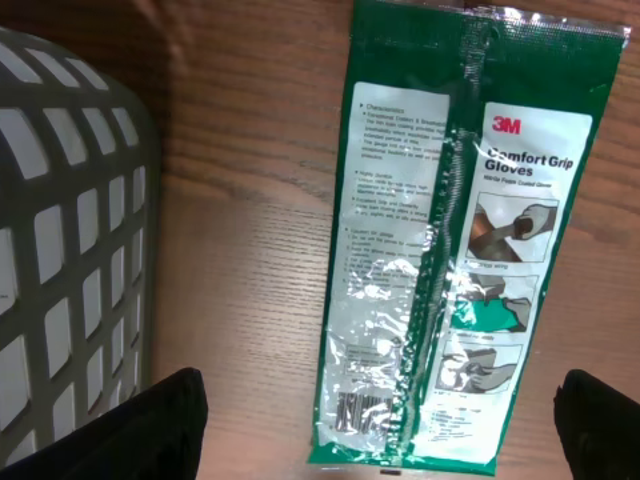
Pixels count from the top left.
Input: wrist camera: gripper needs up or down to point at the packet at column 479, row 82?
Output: Up.
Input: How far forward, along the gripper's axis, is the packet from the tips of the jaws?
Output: ~0.168 m.
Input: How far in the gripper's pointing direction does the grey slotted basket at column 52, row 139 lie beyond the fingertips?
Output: ~0.064 m.
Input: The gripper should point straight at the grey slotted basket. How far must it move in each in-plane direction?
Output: Left 0.101 m, then up 0.042 m.
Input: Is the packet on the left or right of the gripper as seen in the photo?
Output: Right.
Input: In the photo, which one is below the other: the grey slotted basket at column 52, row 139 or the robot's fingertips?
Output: The robot's fingertips.
